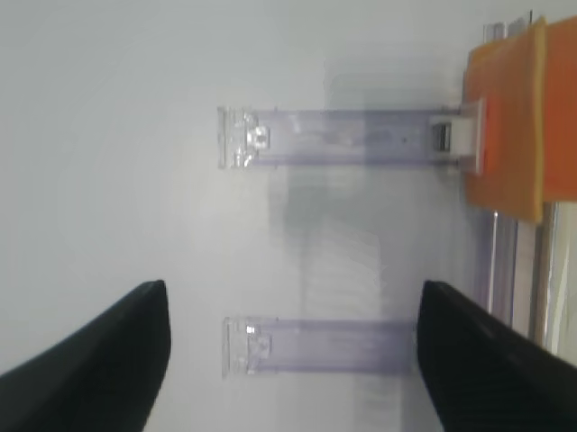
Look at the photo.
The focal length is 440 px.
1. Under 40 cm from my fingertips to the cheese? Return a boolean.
True
